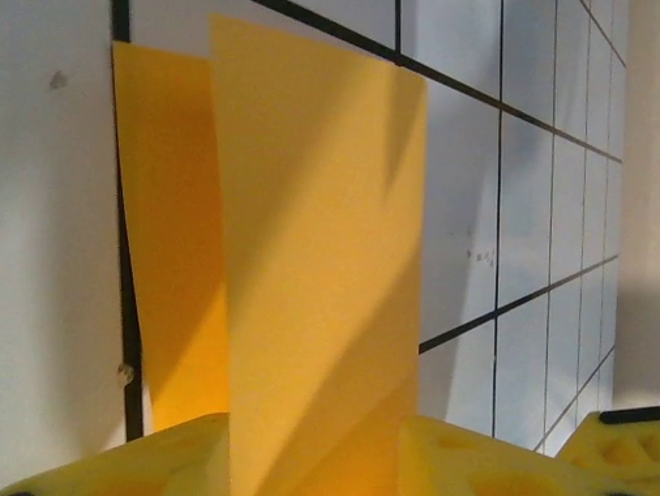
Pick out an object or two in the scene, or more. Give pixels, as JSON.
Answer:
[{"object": "paper", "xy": [311, 263]}]

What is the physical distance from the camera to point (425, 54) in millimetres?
185

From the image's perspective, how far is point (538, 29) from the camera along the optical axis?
11.60 inches

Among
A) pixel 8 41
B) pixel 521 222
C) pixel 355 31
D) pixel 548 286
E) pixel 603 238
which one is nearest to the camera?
pixel 8 41

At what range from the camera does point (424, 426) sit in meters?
0.084

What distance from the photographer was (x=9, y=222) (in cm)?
7.6

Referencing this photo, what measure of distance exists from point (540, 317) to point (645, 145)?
38.8 cm

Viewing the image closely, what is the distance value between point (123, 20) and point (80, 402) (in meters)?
0.068

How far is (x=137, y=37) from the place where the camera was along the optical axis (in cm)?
9.3

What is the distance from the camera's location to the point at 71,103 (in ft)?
0.274

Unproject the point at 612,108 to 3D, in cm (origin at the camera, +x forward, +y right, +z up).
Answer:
(49.7, 26.7, 13.1)

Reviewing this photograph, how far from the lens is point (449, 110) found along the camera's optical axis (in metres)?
0.202

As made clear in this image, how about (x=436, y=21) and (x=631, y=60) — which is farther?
(x=631, y=60)

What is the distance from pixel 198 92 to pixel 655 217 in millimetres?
629

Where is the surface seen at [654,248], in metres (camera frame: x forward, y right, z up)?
(0.597, 0.368, -0.001)

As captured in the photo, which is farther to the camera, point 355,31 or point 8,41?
point 355,31

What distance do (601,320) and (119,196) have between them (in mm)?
516

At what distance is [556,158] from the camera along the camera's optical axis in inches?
13.24
